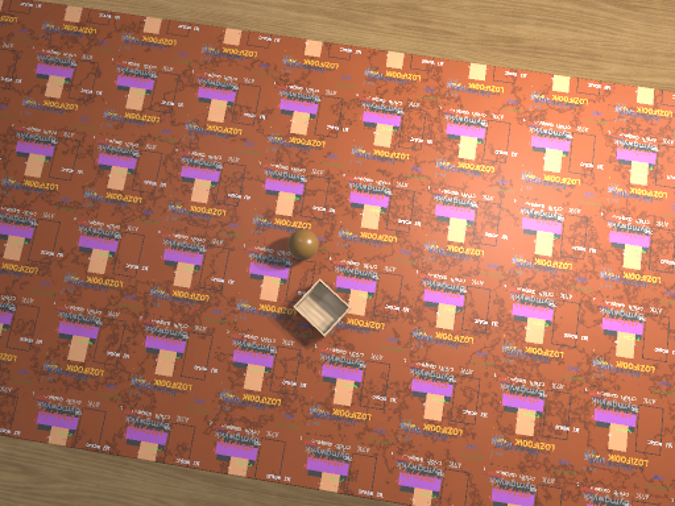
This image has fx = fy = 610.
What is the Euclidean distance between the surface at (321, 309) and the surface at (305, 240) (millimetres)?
134

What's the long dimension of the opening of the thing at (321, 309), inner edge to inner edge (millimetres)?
72

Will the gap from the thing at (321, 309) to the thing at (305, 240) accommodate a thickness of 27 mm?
yes

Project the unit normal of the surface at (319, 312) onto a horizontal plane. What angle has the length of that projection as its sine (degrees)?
0

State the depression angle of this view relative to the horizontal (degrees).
80

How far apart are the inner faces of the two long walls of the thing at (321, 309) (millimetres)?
65

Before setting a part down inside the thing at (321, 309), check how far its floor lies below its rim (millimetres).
31

